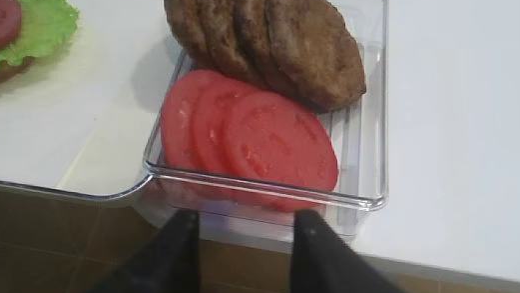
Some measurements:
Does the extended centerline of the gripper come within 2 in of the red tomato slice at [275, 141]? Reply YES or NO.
YES
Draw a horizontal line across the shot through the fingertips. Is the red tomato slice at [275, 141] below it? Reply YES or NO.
NO
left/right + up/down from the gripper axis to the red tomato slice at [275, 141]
0.7 in to the right, 1.4 in down
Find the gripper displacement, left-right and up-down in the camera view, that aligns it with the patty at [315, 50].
1.9 in to the right, 0.3 in up
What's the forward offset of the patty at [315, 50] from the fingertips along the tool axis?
Roughly 8.8 in
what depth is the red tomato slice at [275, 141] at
Roughly 11.4 in
